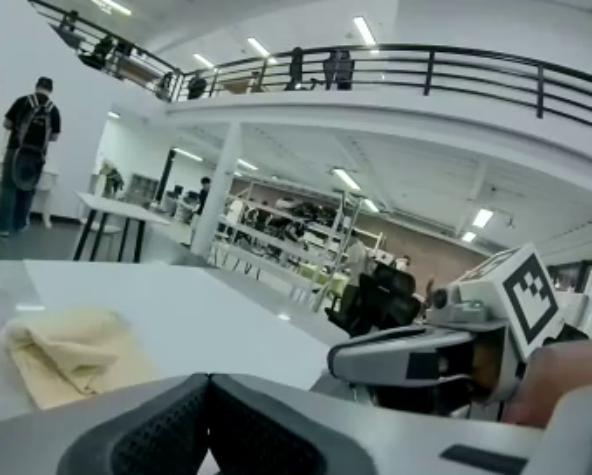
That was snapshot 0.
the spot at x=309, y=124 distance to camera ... 3.5 m
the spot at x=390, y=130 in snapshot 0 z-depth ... 3.1 m
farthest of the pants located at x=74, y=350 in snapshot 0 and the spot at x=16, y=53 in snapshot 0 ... the spot at x=16, y=53 in snapshot 0
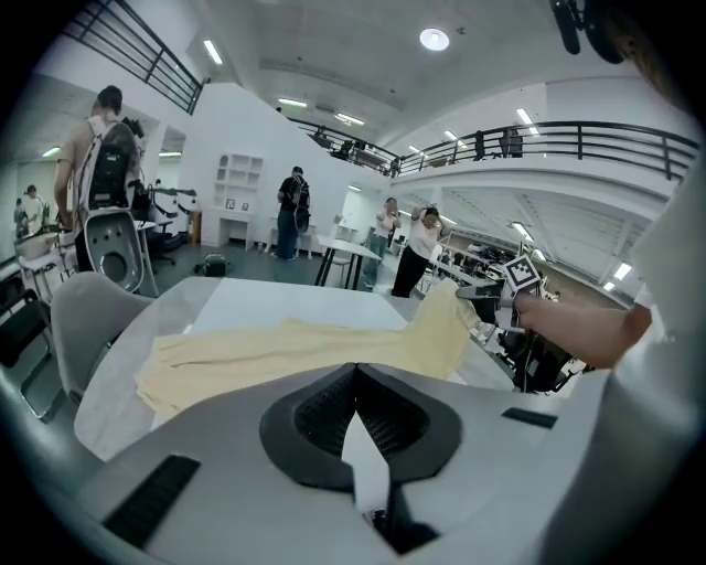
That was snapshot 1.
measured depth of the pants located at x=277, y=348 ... 0.4 m
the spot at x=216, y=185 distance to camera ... 2.6 m
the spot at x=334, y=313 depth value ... 0.6 m
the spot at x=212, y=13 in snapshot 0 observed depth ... 5.1 m
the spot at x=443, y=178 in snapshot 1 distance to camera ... 3.1 m
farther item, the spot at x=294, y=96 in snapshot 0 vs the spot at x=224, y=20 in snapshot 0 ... the spot at x=224, y=20 in snapshot 0
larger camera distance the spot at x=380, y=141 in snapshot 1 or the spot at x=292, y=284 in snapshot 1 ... the spot at x=380, y=141 in snapshot 1
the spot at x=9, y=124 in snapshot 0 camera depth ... 1.6 m
